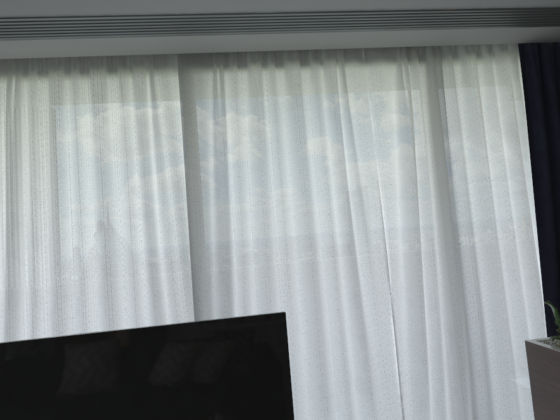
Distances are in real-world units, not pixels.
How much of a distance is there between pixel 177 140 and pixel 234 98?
39cm

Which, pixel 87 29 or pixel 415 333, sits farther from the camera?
pixel 415 333

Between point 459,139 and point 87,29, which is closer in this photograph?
point 87,29

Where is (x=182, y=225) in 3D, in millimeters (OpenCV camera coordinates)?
(-533, 83, 3090)

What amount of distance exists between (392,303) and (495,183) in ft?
3.22

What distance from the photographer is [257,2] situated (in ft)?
7.92

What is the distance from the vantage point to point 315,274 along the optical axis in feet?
10.2

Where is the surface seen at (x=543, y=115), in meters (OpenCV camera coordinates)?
(1.59, -0.57, 3.31)

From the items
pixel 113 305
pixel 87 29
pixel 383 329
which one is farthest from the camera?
pixel 383 329

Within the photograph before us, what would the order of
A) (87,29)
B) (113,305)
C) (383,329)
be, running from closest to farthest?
(87,29) < (113,305) < (383,329)

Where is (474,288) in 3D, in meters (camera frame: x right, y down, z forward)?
(1.13, 0.45, 3.28)

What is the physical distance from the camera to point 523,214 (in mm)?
3337

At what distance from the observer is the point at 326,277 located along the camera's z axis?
3205 millimetres

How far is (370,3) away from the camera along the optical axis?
2.52 meters

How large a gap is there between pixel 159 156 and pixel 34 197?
0.68 meters

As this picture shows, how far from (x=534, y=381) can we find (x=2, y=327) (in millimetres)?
2613

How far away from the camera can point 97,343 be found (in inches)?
67.3

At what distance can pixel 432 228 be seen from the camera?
3261 mm

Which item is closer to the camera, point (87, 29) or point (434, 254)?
point (87, 29)

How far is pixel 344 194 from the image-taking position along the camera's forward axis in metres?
3.16

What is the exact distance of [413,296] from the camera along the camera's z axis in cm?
323

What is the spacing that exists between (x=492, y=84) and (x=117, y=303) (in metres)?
2.53

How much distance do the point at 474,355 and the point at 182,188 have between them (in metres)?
1.94
